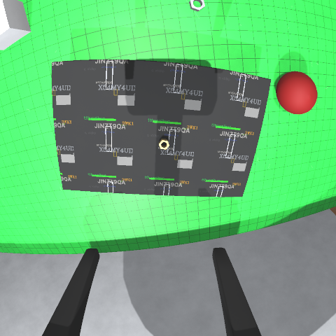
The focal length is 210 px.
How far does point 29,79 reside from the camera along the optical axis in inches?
8.71

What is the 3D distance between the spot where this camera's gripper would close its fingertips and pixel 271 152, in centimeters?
25.3

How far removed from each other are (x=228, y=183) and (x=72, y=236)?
28.6 cm

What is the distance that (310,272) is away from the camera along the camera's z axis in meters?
0.38

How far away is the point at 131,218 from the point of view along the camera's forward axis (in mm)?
335

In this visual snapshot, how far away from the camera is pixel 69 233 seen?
344 millimetres

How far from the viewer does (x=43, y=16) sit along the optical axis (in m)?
0.18

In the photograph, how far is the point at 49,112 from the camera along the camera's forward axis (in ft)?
0.81

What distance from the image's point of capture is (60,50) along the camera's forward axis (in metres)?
0.21

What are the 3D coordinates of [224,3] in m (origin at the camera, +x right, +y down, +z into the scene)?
(0.069, -0.200, 0.198)

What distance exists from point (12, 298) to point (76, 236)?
34.5 cm

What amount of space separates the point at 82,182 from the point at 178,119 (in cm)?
13.2

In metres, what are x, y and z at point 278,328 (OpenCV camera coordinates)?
(0.216, 0.313, 0.292)

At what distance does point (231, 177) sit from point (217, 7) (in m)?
0.21

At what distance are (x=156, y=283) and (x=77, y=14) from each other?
1.720ft

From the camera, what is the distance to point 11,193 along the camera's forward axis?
0.30 metres

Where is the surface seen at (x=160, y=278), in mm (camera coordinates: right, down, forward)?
(-17, 260, 456)

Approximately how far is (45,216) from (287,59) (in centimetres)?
45.4

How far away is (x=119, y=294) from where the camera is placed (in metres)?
0.42
